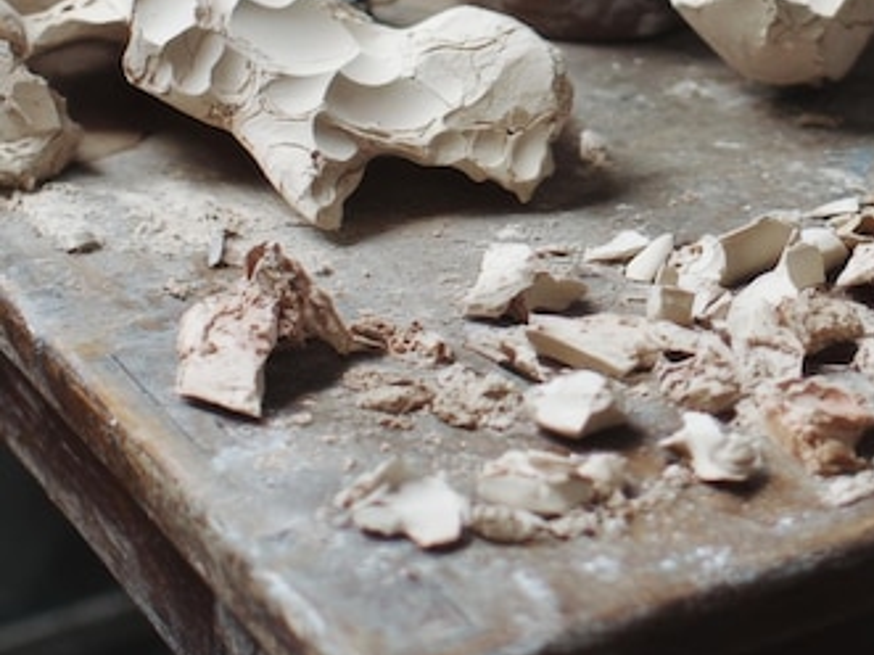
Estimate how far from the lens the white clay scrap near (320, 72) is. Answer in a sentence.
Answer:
The camera sees the white clay scrap near (320, 72) at a depth of 43.5 in.
